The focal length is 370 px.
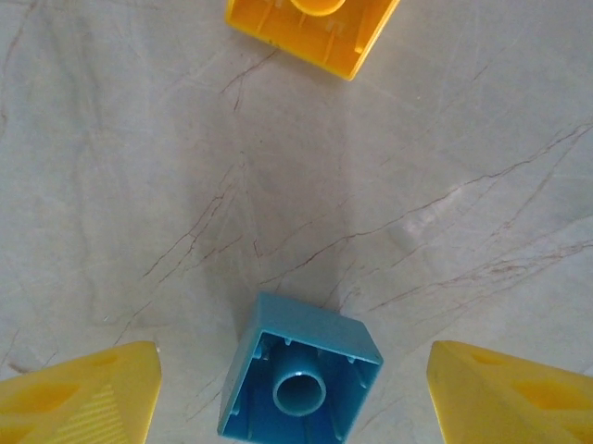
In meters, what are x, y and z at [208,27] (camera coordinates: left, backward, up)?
(0.020, -0.087, 0.047)

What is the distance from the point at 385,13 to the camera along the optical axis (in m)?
0.07

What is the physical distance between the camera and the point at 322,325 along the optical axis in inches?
3.69

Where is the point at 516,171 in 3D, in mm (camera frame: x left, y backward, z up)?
(-64, -102, 15)

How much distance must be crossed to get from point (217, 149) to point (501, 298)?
95 mm

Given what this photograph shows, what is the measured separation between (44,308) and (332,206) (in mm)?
84

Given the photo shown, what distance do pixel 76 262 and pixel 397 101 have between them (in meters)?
0.10

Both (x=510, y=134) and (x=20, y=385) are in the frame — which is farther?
(x=510, y=134)

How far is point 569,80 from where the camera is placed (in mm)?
97

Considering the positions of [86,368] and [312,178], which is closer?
[86,368]

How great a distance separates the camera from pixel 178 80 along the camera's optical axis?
0.09 meters

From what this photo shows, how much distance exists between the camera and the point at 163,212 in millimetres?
96

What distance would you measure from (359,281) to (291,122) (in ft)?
0.16

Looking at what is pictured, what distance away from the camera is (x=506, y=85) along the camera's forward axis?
0.10m

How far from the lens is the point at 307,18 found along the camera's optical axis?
7.9 cm

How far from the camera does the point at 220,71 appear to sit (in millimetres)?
89
